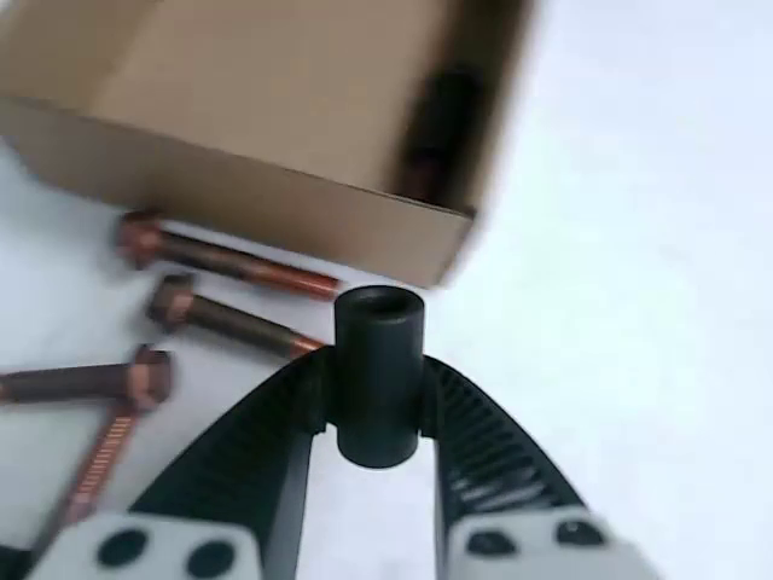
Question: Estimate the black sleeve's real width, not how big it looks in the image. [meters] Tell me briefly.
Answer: Best guess: 0.020m.

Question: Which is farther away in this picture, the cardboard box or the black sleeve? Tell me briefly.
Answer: I think the cardboard box.

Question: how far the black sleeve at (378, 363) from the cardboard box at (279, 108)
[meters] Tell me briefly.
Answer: My estimate is 0.131m.

